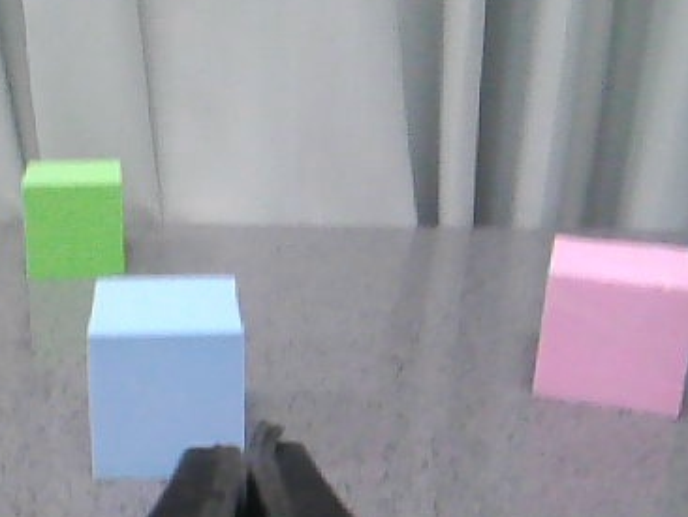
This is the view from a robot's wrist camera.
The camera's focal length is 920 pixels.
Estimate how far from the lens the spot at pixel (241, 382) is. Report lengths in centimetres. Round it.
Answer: About 35 cm.
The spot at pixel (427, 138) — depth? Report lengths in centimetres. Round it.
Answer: About 72 cm.
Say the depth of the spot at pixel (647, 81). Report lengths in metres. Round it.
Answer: About 0.72 m.
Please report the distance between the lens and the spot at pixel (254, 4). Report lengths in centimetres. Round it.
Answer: About 67 cm.
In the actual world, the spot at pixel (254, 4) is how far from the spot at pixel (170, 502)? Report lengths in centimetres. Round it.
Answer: About 61 cm.
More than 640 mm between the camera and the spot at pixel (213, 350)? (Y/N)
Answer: N.
